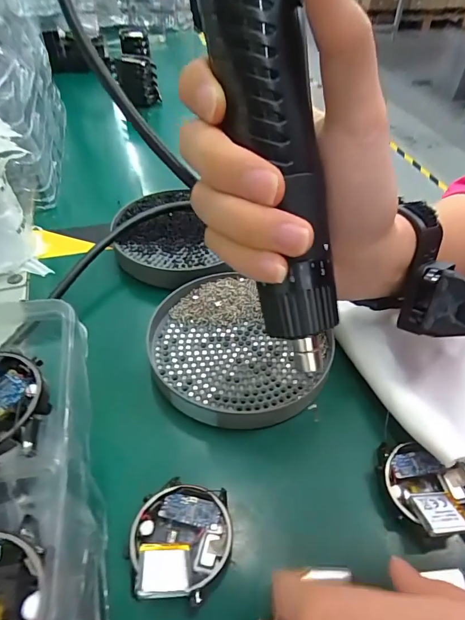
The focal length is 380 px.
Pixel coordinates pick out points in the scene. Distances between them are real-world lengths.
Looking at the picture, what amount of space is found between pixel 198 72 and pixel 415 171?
2.172 m

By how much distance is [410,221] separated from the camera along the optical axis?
0.663 feet

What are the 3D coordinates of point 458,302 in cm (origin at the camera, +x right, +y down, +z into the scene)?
(11.0, -0.3, 18.3)

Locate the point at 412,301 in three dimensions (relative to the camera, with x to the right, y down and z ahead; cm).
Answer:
(9.9, -0.4, 20.8)

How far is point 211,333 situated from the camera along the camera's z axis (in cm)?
25.3

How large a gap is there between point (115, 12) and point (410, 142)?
207.7cm

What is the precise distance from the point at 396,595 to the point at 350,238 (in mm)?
133

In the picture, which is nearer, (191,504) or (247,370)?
(191,504)

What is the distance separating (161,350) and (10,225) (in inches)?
6.01

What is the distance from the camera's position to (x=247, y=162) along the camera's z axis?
0.470 feet

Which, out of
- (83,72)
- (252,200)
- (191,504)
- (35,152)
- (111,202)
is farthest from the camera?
(111,202)

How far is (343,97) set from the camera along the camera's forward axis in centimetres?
15.1

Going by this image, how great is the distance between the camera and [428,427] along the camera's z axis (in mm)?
187

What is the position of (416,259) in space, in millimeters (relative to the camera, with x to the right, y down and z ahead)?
(99, -26, 207)

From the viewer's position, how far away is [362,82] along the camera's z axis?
0.145 m

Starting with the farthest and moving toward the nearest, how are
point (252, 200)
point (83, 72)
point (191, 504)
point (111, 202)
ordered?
point (111, 202), point (83, 72), point (191, 504), point (252, 200)

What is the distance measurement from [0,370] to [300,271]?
134 mm

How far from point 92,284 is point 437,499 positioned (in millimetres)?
272

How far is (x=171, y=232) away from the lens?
1.075ft

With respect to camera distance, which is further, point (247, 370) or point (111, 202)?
point (111, 202)

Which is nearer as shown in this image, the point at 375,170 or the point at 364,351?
the point at 375,170

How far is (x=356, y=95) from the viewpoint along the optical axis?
0.148 metres

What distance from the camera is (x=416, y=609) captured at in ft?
0.322
